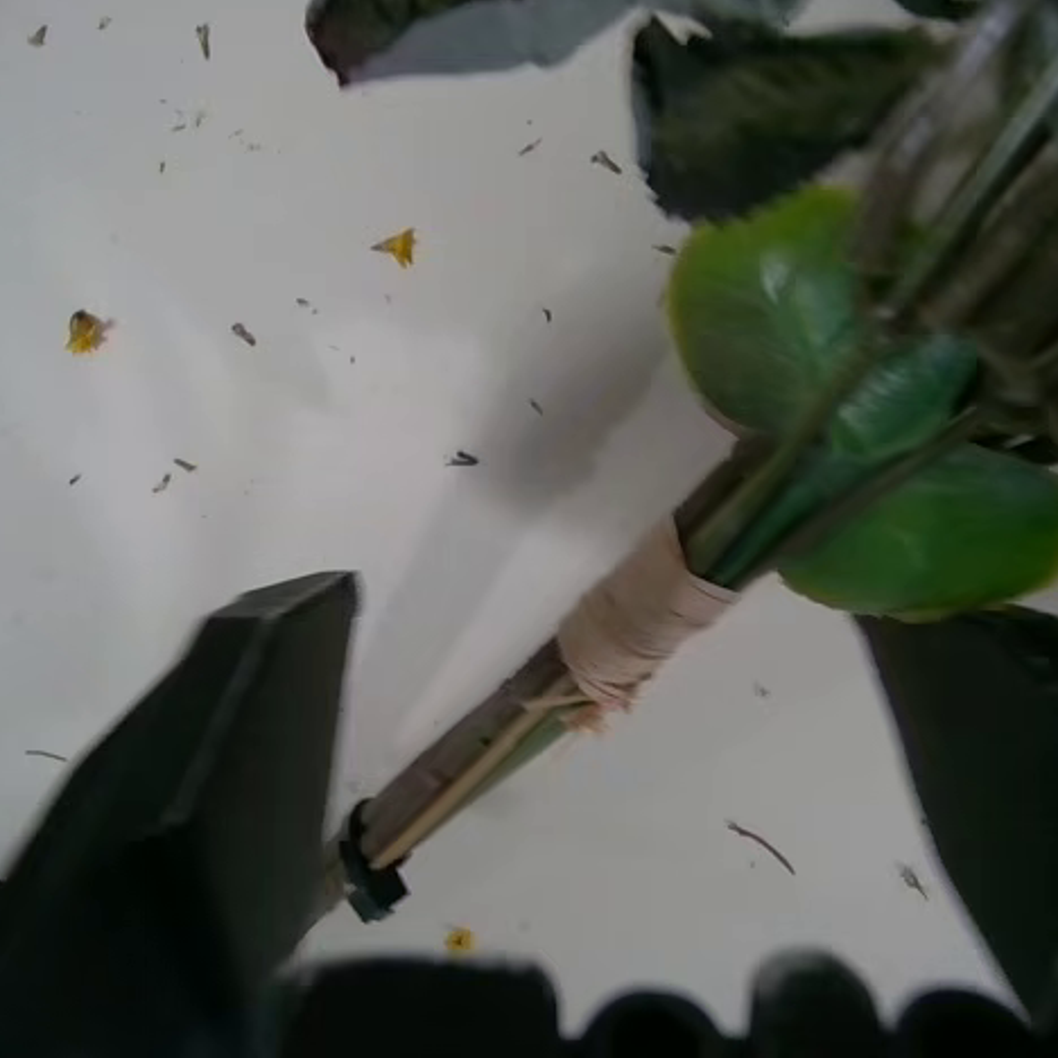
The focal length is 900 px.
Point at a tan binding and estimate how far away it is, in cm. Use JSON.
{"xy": [638, 616], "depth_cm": 10.2}
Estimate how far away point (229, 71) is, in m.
0.117
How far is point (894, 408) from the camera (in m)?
0.075
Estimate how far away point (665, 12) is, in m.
0.076
